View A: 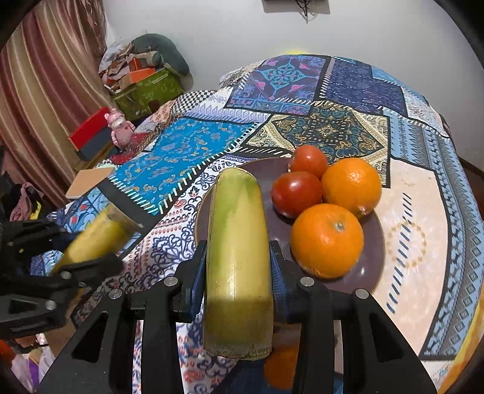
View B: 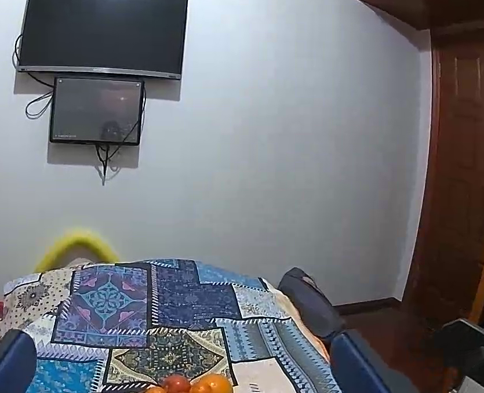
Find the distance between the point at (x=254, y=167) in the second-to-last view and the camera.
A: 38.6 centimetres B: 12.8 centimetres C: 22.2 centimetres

C

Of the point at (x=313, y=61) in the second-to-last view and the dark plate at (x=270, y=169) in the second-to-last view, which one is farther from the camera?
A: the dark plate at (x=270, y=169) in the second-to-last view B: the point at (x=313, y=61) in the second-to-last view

B

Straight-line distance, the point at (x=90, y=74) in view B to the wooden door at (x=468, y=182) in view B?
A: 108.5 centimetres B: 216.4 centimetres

B

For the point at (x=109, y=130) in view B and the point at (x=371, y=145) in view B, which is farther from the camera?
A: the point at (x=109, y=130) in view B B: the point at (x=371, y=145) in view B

B

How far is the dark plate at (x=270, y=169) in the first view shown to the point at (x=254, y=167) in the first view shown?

2.0 centimetres

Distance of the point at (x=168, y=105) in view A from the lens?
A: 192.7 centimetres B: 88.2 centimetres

B

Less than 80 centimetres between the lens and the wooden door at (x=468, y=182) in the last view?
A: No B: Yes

A

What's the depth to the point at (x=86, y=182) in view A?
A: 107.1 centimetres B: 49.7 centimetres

B

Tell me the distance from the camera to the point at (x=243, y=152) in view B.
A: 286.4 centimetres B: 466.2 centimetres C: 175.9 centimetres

C

